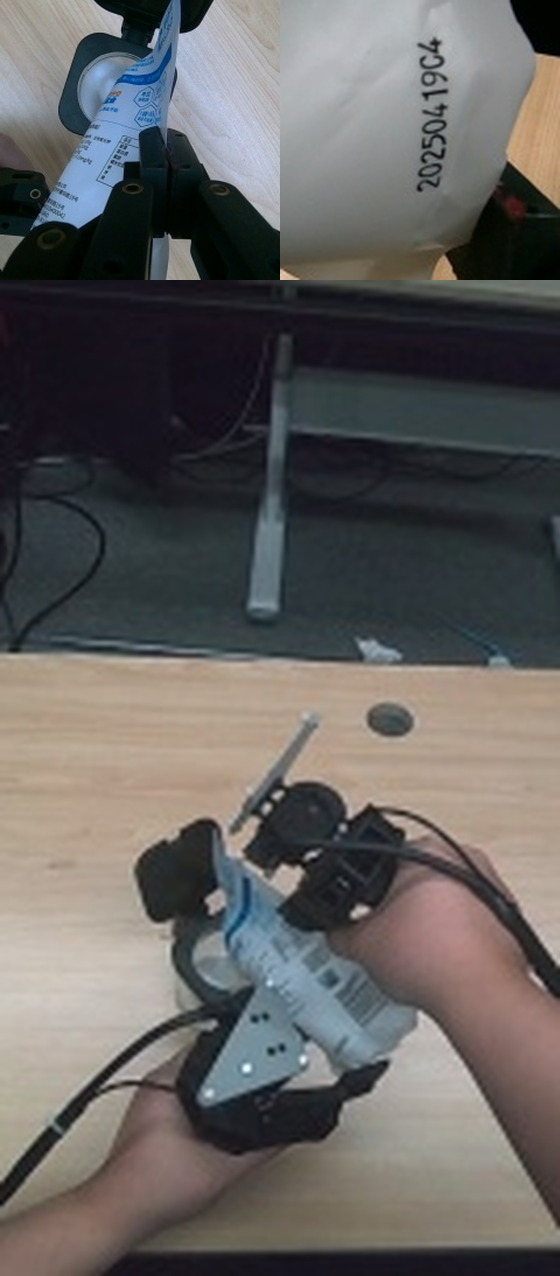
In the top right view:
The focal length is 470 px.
- I'm checking: point 291,102 further than 30 millimeters from the camera? (yes/no)
- yes
- camera to point 315,70 distance pls
Answer in mm. A rough figure will do.
- 61 millimeters or so.
- depth from camera for point 351,106
Answer in mm. A rough figure will do.
- 61 millimeters.
- Tell me how far it is between point 315,70 and point 513,39. Answer in mm. A rough figure will do.
- Roughly 31 millimeters in a straight line.
